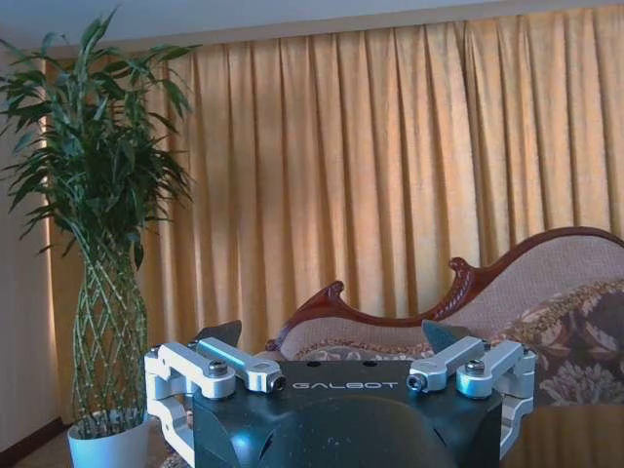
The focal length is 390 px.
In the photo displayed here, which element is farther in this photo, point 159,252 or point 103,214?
point 159,252

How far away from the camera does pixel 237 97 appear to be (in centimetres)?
236.7

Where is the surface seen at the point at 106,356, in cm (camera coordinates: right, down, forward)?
(-90.4, 51.2, 166.3)

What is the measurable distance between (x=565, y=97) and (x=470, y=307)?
58.79 inches

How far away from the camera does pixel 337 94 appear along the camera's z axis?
7.633 ft

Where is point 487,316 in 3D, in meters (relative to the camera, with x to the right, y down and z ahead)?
(0.755, 0.336, 1.661)

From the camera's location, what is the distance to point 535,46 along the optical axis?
228.3 centimetres

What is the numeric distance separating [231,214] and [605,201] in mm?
2215

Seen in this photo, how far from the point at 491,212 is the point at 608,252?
69.6 centimetres

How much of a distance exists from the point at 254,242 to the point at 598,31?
2390 mm

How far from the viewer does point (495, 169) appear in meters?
2.27

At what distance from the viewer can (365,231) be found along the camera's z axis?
229.6cm

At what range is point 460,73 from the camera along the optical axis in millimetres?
2265

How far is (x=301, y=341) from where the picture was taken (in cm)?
166.5

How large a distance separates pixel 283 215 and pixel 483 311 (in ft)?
4.05

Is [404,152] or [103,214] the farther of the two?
[404,152]

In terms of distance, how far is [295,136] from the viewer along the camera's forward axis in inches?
92.30

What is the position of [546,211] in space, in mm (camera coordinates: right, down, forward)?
(1379, -166, 2266)

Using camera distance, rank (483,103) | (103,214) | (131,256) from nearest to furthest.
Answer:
(103,214)
(131,256)
(483,103)

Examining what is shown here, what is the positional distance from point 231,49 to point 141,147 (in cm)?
104.6

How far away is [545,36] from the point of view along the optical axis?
2277 mm

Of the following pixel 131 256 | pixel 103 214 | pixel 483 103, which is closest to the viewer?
pixel 103 214
